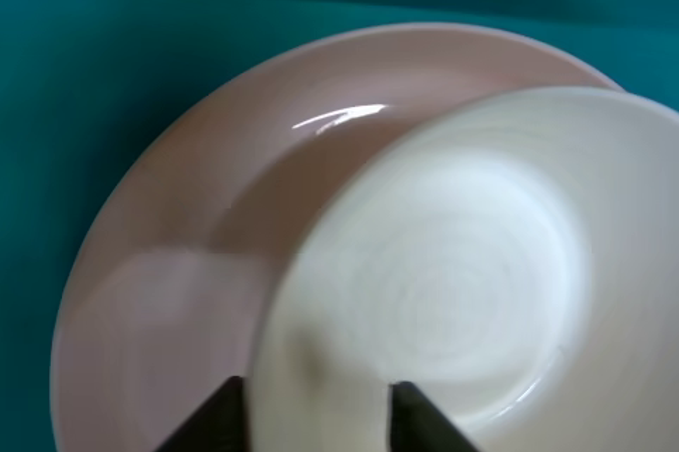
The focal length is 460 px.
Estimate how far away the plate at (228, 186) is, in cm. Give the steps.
True size ≈ 14.3 cm
Edge pixels: (51, 375), (491, 29)
Size in pixels = sqrt((491 - 51)^2 + (375 - 29)^2) = 560 px
Depth = focal length * true size / size in pixels = 460 * 14.3 / 560 = 11.7 cm
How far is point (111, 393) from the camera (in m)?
0.125
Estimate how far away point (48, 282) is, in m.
0.124
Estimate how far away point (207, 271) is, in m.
0.125
